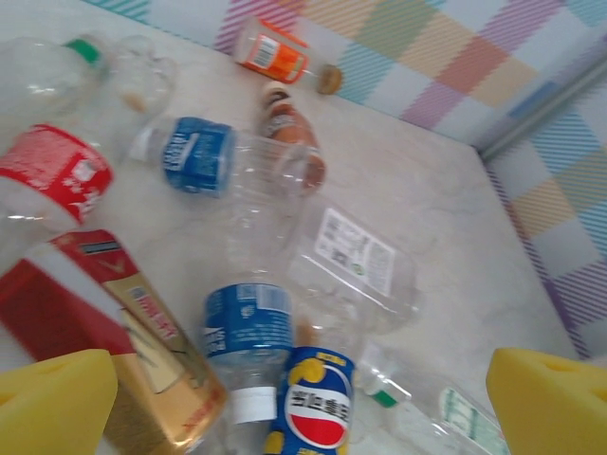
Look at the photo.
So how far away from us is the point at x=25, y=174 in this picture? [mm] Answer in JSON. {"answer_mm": 221}
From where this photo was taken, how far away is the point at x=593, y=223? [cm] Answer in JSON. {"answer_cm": 63.2}
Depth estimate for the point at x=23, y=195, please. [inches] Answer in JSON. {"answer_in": 8.7}
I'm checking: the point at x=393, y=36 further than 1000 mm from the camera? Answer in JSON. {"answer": false}
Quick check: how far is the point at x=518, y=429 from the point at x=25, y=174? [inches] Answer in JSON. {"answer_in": 10.5}
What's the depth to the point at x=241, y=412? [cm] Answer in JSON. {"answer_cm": 23.5}
